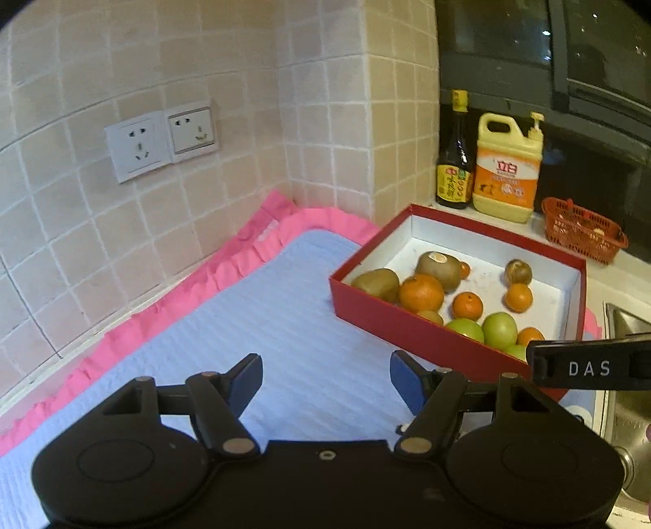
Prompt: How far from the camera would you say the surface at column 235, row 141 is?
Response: 46.1 centimetres.

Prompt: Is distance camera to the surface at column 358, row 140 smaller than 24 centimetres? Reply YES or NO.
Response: NO

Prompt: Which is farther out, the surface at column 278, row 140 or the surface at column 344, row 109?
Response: It's the surface at column 278, row 140.

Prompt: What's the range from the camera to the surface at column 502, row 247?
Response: Maybe 41.2 centimetres.

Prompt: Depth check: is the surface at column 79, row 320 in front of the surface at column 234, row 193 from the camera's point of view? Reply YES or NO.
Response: YES

